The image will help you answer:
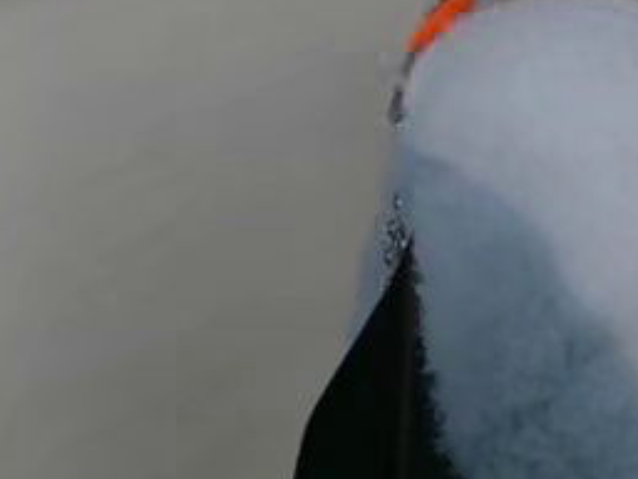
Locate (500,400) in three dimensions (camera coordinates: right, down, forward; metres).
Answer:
(0.012, 0.011, 0.065)

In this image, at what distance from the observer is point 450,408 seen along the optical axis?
6.8 centimetres

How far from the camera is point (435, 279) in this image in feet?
0.236

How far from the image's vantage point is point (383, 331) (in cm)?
7.6

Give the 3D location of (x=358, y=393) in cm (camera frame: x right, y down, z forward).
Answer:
(0.3, 1.1, 7.1)

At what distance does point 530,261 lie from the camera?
0.214ft

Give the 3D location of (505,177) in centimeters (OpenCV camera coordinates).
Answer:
(1.3, -0.4, 6.8)

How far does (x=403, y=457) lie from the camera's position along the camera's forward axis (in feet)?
0.213

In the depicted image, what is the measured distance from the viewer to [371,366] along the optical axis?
0.240 feet

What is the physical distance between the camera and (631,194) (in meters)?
0.063

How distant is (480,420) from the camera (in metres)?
0.066

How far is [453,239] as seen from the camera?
0.233 feet
